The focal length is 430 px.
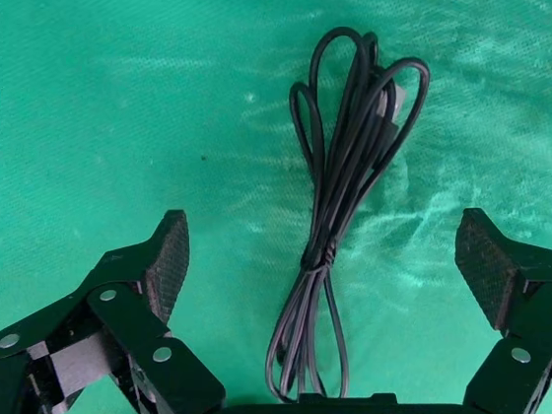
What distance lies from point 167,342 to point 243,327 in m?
0.097

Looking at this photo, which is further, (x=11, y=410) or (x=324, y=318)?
(x=324, y=318)

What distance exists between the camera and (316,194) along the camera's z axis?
15.7 cm

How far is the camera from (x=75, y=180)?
6.28 inches

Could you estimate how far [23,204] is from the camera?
0.163 m

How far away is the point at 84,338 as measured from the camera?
0.316ft

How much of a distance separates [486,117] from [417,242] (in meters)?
0.054

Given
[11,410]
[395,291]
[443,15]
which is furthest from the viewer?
[395,291]

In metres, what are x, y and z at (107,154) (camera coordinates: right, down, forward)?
(-0.060, -0.019, 0.156)

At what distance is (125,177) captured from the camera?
0.522ft

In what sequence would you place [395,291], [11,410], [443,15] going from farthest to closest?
[395,291] → [443,15] → [11,410]

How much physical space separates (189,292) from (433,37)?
13.2cm

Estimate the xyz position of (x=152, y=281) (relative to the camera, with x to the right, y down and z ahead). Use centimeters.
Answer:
(-3.2, 1.9, 11.3)

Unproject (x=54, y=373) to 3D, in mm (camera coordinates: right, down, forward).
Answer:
(-47, 35, 94)

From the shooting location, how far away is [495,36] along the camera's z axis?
5.63 inches

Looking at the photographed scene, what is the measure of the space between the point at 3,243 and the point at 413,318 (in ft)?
0.544

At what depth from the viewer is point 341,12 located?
141 millimetres

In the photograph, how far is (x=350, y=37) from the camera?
14.2 cm

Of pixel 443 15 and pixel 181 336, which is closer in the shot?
pixel 443 15

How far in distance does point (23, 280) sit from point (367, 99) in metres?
0.148

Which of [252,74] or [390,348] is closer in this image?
[252,74]

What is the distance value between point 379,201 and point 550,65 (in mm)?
77

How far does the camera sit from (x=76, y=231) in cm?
16.6
